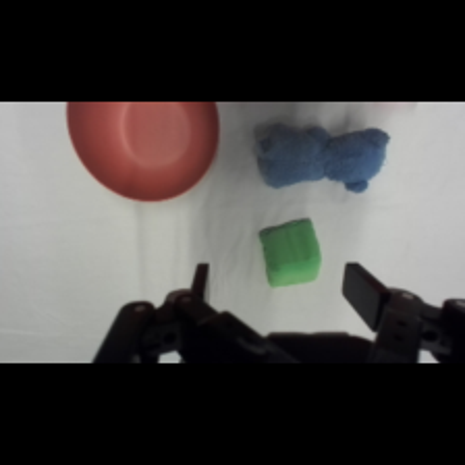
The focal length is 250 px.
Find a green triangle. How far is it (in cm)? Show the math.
Position in the image: (289, 254)
Opposite edges: (285, 222), (297, 283)
Span in pixels = √((297 - 285)² + (283 - 222)²) = 62 px
Actual span ≈ 9.5 cm
Distance = focal length × actual span / span in pixels = 250 × 9.5 / 62 = 38.3 cm
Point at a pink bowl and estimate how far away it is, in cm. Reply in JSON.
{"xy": [144, 148], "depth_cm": 35.6}
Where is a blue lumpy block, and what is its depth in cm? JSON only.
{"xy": [322, 158], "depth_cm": 31.3}
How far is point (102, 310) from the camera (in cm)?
44.9
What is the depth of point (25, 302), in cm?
44.0
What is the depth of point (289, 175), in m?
0.326
